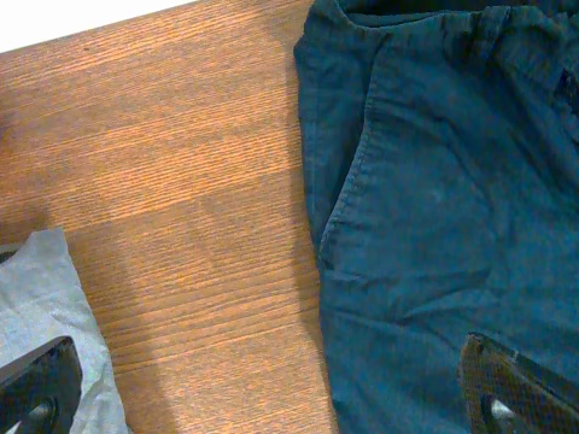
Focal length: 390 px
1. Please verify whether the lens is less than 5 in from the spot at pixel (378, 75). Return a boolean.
false
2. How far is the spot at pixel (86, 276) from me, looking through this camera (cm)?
Approximately 26.8 cm.
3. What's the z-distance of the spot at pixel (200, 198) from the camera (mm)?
279 mm, roughly.
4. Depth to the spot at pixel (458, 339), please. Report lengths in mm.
Somewhere near 254 mm.
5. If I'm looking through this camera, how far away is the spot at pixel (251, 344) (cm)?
About 26.8 cm.
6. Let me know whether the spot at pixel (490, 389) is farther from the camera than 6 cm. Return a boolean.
true
